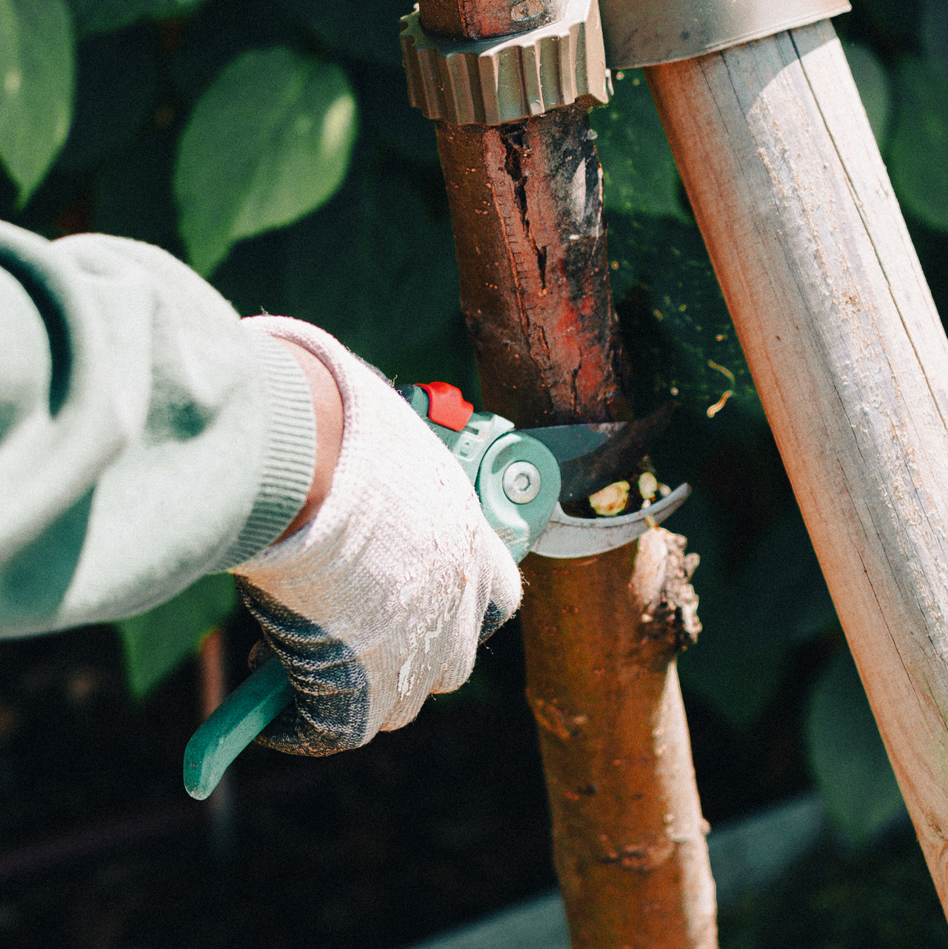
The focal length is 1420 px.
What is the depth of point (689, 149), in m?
0.445
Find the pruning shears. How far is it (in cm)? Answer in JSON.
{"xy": [507, 508], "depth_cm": 48.3}
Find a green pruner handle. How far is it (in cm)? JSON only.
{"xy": [506, 517], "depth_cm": 48.1}
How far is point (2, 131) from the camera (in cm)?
60.1
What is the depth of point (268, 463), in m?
0.374
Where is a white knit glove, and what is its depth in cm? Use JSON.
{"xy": [376, 571], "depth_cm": 40.5}
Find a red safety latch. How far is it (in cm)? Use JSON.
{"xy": [446, 406], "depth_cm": 47.7}
